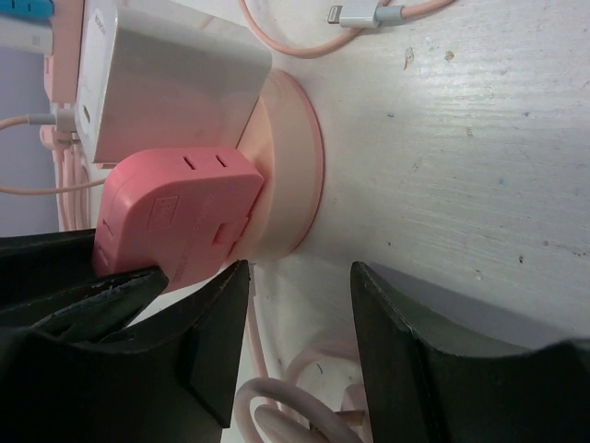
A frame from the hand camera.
- Set the gripper width for the red-pink plug: how wide is it?
- About 5 cm, judging by the image.
- What's the range from the camera to the red-pink plug?
- Approximately 12 cm.
- Estimate how far the red-pink plug at (177, 205) lies from the white adapter at (172, 76) in the physical scene.
- 4 cm or so.
- What depth would a depth sensor at the camera report for the white adapter at (172, 76)?
- 11 cm, roughly.
